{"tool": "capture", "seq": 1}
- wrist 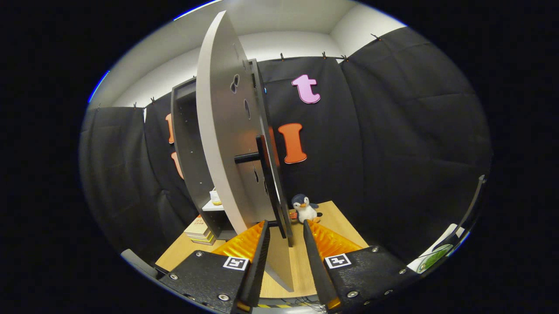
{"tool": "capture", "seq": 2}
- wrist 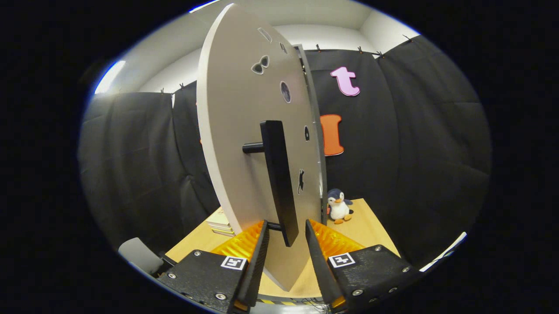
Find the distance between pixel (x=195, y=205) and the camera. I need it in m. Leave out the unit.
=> 1.062
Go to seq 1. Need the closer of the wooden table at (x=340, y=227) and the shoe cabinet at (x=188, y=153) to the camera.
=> shoe cabinet
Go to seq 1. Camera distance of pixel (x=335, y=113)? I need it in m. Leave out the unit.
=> 0.889
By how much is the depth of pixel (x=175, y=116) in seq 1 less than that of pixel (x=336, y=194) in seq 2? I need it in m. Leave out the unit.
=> 0.246
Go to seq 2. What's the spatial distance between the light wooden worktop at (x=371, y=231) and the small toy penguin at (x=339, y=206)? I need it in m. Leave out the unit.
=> 0.235
